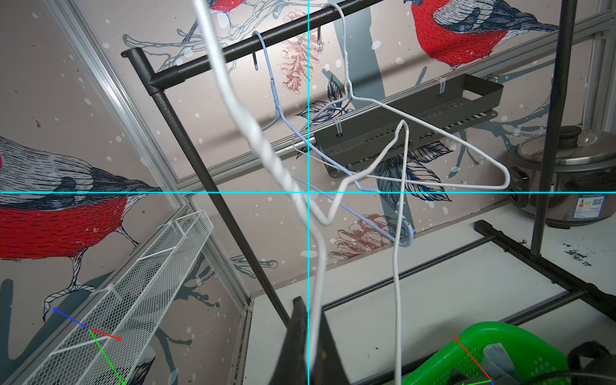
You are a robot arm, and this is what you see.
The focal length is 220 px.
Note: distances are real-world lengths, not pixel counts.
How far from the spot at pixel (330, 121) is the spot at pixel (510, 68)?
about 52.6 cm
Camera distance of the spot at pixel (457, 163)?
about 68.9 cm
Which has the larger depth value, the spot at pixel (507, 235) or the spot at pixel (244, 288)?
the spot at pixel (244, 288)
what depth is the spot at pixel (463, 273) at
about 54.9 cm
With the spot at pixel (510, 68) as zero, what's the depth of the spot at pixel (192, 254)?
about -14.7 cm
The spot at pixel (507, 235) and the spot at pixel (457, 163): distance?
about 23.0 cm
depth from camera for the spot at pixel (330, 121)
about 56.6 cm
